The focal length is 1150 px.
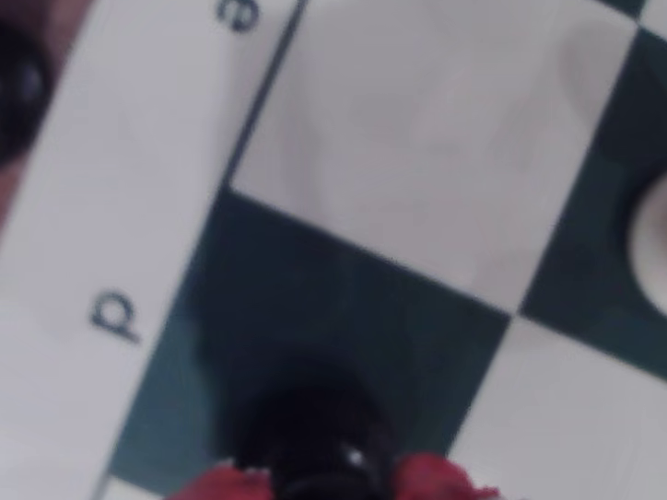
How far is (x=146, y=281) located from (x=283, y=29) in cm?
3.4

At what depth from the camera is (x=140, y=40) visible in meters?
0.129

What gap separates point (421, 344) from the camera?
5.28 inches

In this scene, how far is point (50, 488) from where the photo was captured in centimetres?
13.6

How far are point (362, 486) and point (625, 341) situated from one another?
4.2 cm

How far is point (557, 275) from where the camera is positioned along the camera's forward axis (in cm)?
13.3

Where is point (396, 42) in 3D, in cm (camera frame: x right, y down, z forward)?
(0.7, -2.4, 13.0)

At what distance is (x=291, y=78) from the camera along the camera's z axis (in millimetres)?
130

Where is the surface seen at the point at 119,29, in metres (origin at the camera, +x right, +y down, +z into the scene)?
(-0.025, -0.026, 0.129)

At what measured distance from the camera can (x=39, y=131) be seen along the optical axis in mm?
131

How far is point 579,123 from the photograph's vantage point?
0.131m

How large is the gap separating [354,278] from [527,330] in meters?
0.022

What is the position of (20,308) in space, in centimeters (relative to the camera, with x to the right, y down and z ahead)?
(-3.7, 0.7, 13.3)

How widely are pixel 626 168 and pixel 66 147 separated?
6.6cm

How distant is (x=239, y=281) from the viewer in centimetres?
13.3

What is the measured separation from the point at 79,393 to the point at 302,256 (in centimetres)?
3.2

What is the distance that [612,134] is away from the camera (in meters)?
0.131
